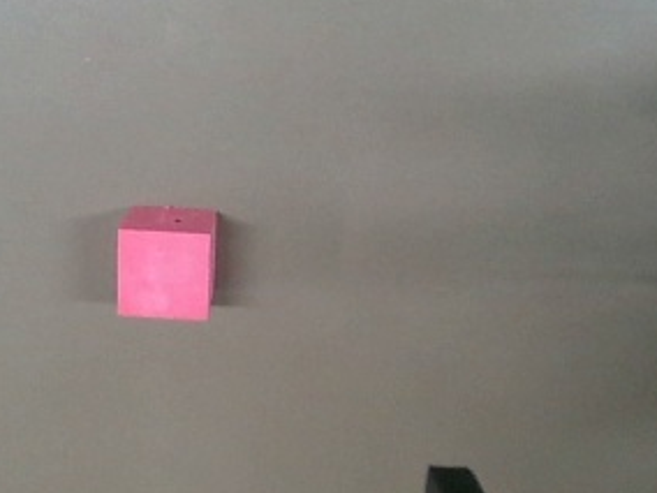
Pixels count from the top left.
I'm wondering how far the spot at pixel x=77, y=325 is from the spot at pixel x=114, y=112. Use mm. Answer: 158
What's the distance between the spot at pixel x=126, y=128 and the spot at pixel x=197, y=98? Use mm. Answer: 54
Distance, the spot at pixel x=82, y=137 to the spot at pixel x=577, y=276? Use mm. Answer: 357
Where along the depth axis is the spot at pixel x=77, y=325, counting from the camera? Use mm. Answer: 639
